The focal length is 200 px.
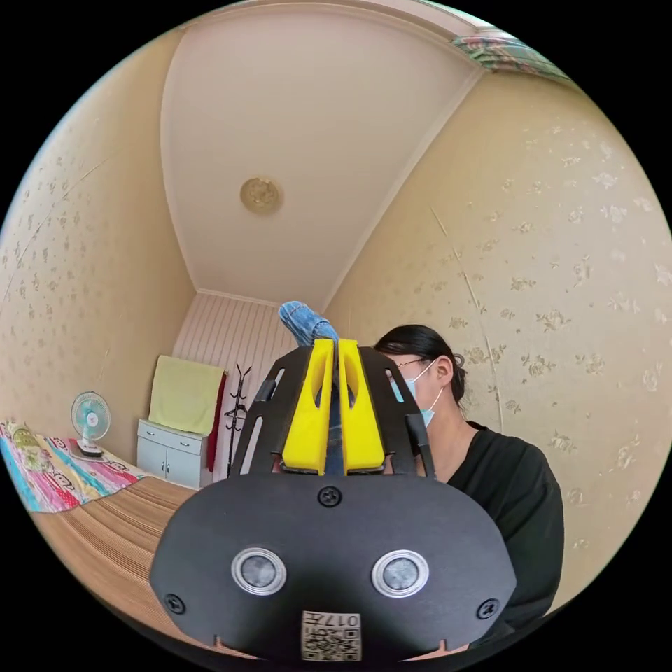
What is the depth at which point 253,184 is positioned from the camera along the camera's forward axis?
1.68 m

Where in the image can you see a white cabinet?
(171, 458)

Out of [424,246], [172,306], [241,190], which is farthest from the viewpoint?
[172,306]

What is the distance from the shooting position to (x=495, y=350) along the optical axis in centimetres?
68.6

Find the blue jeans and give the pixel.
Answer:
(306, 326)

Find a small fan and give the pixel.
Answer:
(89, 420)

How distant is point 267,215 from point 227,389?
2.59 metres

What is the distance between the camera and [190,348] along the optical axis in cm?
278.3

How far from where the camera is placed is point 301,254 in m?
2.64

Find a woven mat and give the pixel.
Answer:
(105, 518)

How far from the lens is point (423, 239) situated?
1.24m

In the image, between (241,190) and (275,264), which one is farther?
(275,264)

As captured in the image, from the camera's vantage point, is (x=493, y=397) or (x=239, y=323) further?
(x=239, y=323)

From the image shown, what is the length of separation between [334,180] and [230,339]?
113.14 inches

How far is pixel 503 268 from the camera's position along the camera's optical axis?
66.2 cm

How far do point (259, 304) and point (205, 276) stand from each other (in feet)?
3.82

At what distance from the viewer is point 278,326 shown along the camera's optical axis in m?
3.51

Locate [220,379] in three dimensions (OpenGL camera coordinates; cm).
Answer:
(-177.5, -52.1, -255.8)

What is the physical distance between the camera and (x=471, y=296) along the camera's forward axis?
0.84 m

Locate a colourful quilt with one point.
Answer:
[42, 472]

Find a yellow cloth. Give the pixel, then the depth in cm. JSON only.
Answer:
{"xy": [185, 395], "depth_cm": 224.9}

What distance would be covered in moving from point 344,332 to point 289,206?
1.69 m

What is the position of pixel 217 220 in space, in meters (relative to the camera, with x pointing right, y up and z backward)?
(-1.668, 1.654, -2.047)
